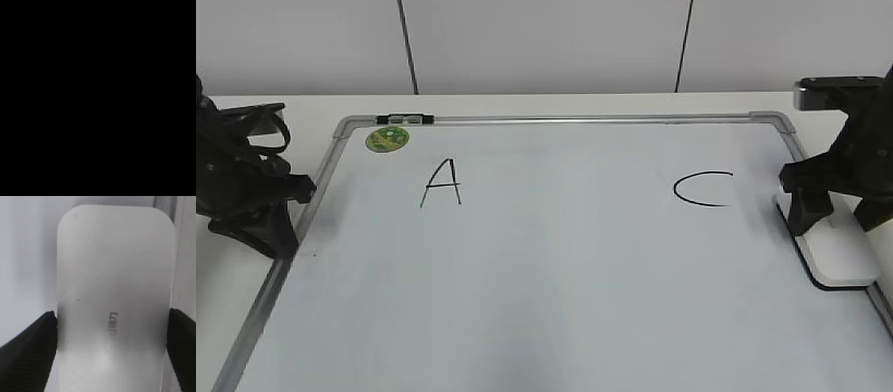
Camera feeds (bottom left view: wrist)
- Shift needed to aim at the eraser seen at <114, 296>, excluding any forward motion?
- Right: 0.002 m, up: 0.022 m.
